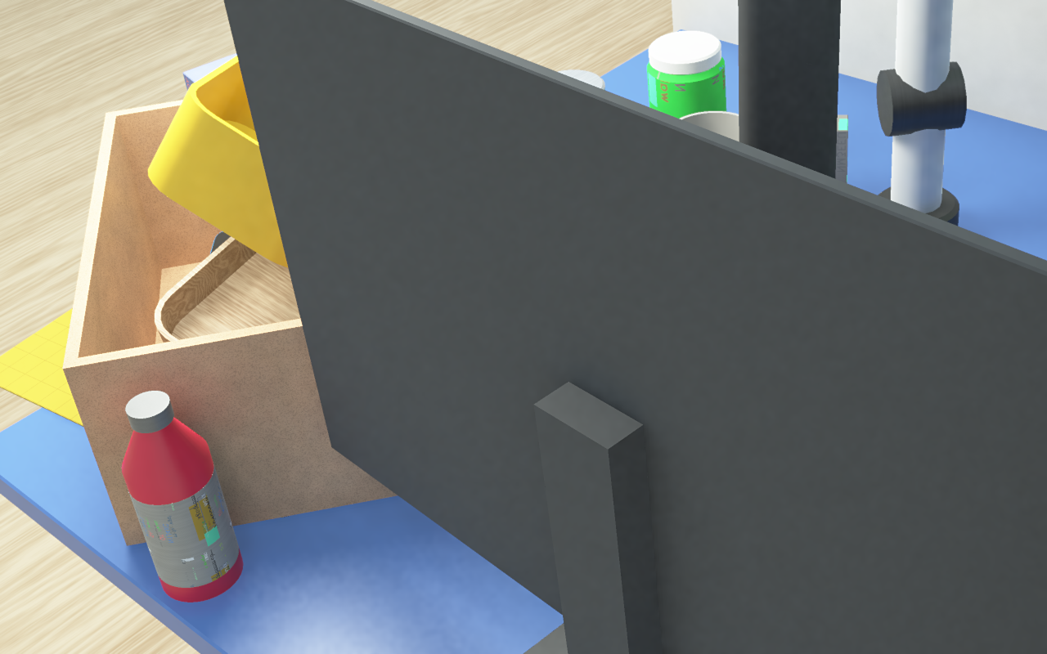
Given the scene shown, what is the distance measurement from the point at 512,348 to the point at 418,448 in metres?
0.180

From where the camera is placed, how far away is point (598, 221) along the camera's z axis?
71.1 centimetres

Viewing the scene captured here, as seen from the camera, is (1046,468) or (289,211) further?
(289,211)

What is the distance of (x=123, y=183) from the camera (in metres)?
1.348

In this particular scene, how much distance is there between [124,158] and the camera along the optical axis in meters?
1.375

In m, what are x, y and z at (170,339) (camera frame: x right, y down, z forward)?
(-0.275, 0.010, 1.179)

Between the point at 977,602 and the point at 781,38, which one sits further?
the point at 781,38

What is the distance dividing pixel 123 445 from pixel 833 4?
0.611 meters

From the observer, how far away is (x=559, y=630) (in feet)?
3.339

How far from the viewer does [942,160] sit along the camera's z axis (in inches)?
51.97

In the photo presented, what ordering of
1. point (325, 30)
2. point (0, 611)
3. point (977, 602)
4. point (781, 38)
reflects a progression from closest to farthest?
point (977, 602) → point (781, 38) → point (325, 30) → point (0, 611)

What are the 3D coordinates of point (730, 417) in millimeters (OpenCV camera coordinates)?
(97, 42, 703)

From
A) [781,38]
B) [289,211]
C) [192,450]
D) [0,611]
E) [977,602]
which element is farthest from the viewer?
[0,611]

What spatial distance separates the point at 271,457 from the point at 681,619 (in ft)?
1.336

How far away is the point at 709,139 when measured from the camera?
62.5cm

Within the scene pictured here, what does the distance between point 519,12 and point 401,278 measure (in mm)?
2904

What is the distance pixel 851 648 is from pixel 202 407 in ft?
1.782

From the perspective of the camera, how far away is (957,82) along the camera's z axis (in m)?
1.269

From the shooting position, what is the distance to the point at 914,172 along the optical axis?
1.316 m

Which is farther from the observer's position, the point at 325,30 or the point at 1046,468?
the point at 325,30

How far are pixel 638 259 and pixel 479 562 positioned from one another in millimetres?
450

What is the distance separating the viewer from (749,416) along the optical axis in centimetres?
69.2

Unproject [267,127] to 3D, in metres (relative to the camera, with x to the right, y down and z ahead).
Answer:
(-0.158, -0.123, 0.931)
